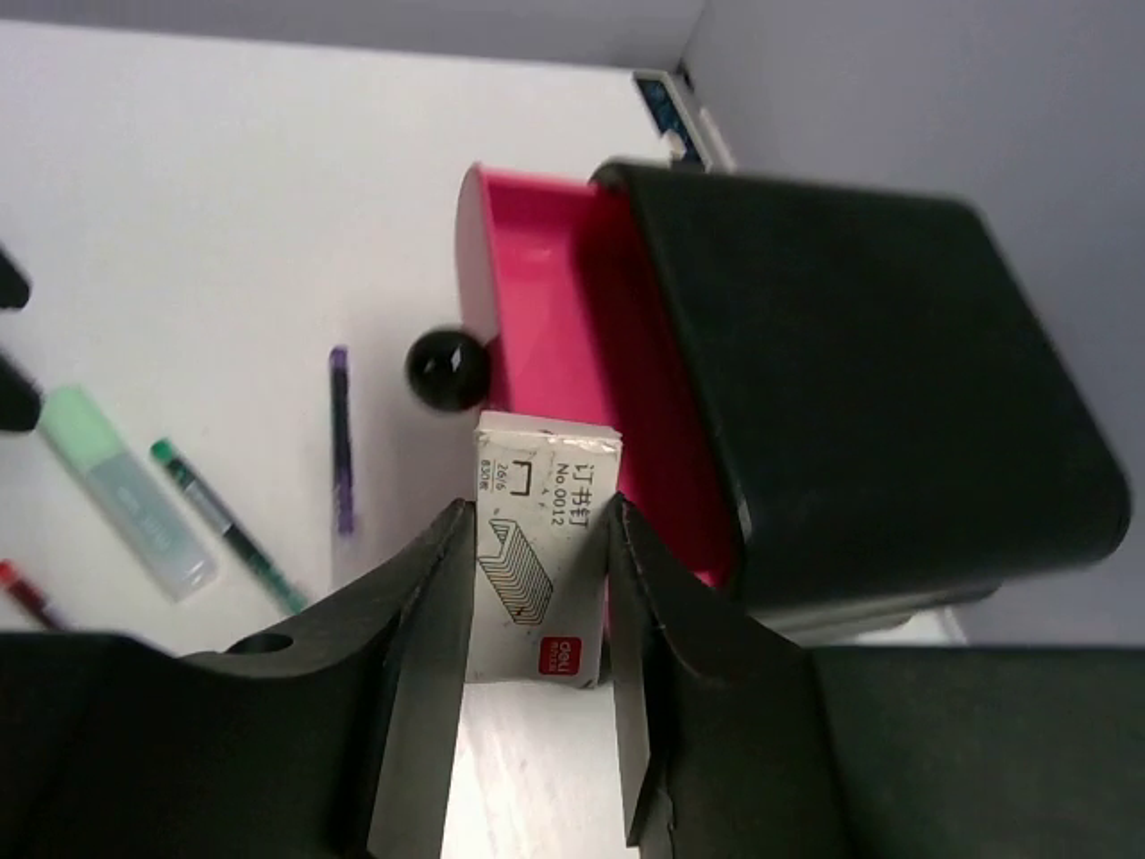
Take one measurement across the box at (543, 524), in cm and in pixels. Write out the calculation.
Physical size ≈ 5.2 cm
Edges: (536, 678), (549, 419)
Apparent size = √((549 − 536)² + (678 − 419)²) = 259 px
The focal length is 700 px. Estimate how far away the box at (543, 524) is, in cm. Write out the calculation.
Depth = focal length × physical size ÷ apparent size = 700 × 5.2 ÷ 259 = 14.1 cm
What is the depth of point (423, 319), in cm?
43.0
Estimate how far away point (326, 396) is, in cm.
38.8
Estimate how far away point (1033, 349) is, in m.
0.299
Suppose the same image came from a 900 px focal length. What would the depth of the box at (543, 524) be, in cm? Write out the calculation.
Depth = focal length × physical size ÷ apparent size = 900 × 5.2 ÷ 259 = 18.1 cm
